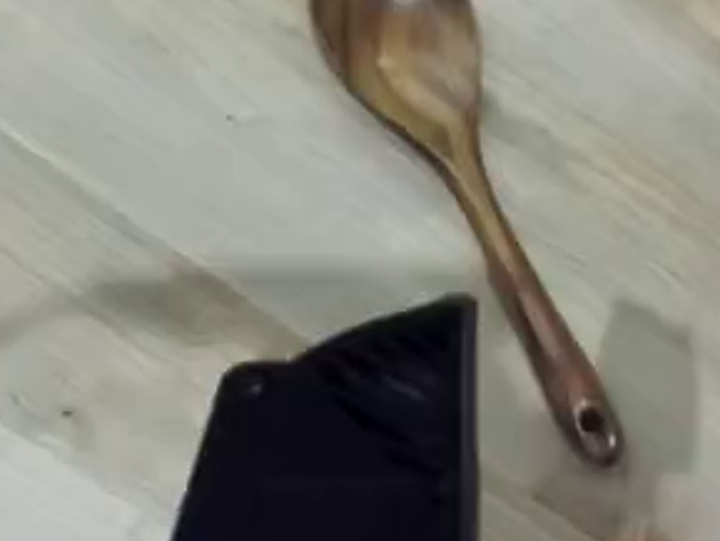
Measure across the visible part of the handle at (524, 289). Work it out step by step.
Physical size ~ 14.9 cm
Edges: (458, 148), (606, 464)
Size in pixels = sqrt((606 - 458)**2 + (464 - 148)**2) = 349 px
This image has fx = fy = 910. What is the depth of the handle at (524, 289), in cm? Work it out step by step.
Depth = focal length * physical size / size in pixels = 910 * 14.9 / 349 = 38.9 cm
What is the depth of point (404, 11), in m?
0.39
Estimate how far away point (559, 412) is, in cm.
38.8
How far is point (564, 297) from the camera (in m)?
0.41
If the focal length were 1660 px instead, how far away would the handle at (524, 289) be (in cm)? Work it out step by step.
Depth = focal length * physical size / size in pixels = 1660 * 14.9 / 349 = 70.9 cm
